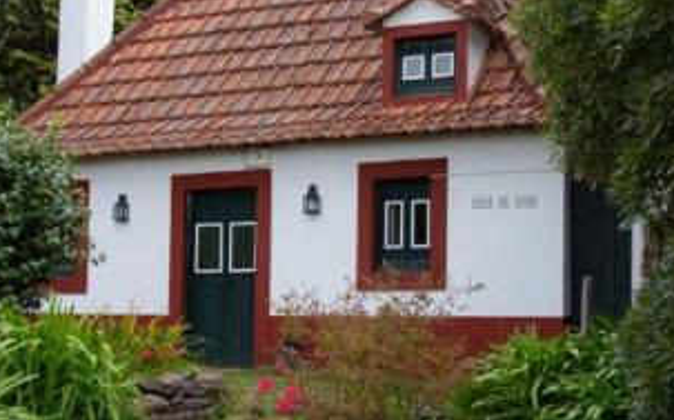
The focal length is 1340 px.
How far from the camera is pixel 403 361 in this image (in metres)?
7.37

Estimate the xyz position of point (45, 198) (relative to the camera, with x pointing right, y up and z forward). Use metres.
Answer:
(-2.17, 0.08, 10.02)

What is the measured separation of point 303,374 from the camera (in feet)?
25.6

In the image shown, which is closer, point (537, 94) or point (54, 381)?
point (54, 381)

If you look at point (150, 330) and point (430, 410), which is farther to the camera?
point (150, 330)

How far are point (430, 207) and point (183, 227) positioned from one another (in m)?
2.93

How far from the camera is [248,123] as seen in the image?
14291mm

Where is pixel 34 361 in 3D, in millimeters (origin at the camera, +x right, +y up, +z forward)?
(-1709, -855, 7552)

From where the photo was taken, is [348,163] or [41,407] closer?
[41,407]

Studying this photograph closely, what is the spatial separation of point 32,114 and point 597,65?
35.2 feet

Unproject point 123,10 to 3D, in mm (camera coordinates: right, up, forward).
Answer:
(-3483, 3260, 22030)

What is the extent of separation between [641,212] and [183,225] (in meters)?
8.77

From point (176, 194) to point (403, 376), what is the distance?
765 cm

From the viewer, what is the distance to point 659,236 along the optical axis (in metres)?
6.66

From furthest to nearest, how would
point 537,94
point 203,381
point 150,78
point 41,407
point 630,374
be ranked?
1. point 150,78
2. point 537,94
3. point 203,381
4. point 41,407
5. point 630,374

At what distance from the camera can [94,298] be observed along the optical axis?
597 inches

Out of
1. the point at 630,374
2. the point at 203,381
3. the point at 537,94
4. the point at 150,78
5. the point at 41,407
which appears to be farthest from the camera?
the point at 150,78

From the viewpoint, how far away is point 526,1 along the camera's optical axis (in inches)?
291

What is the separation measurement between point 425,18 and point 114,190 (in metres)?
4.03

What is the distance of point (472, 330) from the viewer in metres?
12.9

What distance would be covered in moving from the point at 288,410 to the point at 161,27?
8.79 m

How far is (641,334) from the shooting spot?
6.03 meters

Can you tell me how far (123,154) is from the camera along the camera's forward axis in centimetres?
1468
